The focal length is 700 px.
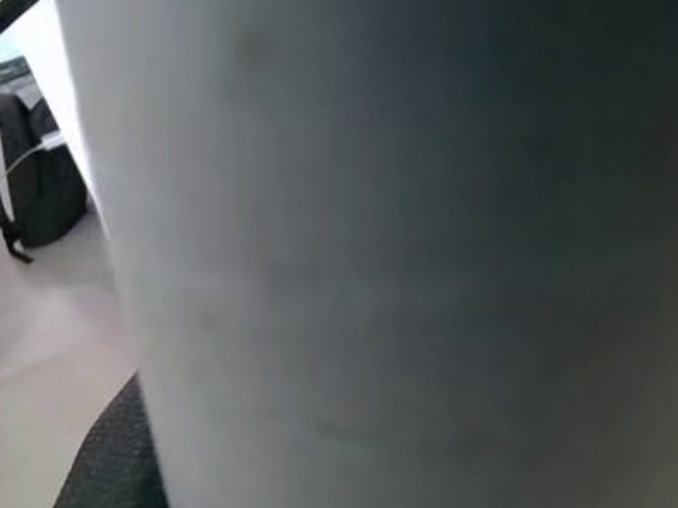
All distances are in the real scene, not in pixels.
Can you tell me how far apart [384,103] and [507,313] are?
0.058 ft

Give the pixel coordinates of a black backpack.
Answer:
(36, 187)

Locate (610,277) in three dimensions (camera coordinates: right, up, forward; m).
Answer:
(0.019, -0.002, 0.049)

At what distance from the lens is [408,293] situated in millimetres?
50

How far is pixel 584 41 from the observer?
0.139ft

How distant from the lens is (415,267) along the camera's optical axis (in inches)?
1.95

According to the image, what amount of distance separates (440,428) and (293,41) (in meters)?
0.031

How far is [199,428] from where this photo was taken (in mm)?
63

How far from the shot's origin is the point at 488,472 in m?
0.056

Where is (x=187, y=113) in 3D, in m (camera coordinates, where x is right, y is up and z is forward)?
(-0.011, 0.010, 0.051)

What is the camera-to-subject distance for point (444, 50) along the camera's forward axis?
0.142ft

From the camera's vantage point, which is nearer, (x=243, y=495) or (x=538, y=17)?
(x=538, y=17)

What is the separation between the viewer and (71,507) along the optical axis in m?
0.069

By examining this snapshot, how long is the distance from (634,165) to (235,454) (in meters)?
0.040

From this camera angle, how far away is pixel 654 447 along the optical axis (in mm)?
57

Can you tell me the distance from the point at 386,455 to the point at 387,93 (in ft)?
0.095
